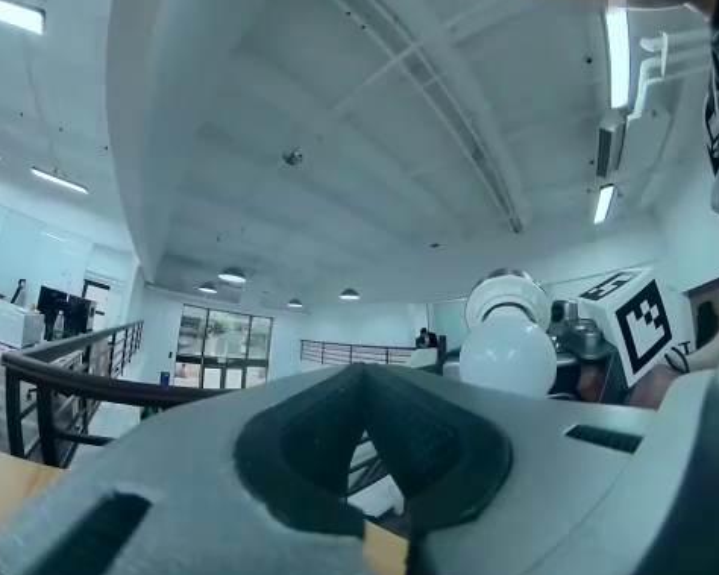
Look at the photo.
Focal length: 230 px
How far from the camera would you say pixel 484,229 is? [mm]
4662 mm, roughly.

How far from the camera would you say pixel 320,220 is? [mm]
4629 mm, roughly.

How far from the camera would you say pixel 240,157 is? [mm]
2801 mm, roughly.

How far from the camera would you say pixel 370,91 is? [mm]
1825 mm, roughly.

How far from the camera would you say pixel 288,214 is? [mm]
4423 mm, roughly.

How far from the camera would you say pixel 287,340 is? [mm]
7462 mm, roughly.

